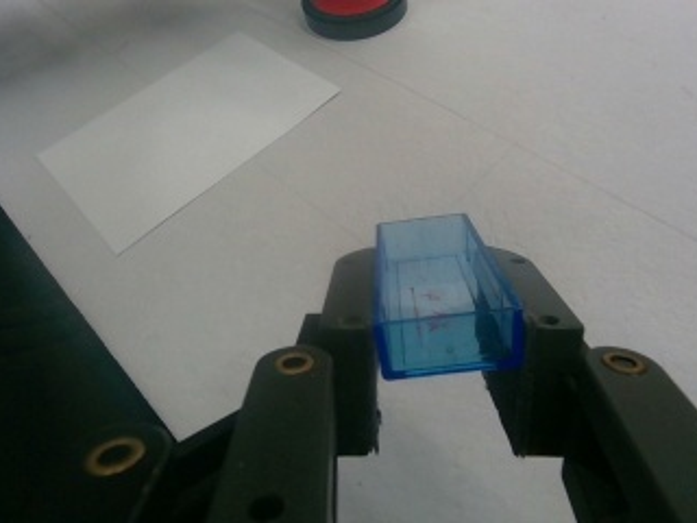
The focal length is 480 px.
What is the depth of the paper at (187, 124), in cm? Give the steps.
Real span ≈ 14.4 cm
Opposite edges: (79, 203), (280, 57)
Apparent span = sqrt((280 - 79)^2 + (203 - 57)^2) = 248 px
Depth = focal length * real span / apparent span = 480 * 14.4 / 248 = 27.9 cm
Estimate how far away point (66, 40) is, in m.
0.332
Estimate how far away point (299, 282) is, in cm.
20.8
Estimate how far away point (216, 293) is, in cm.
21.0
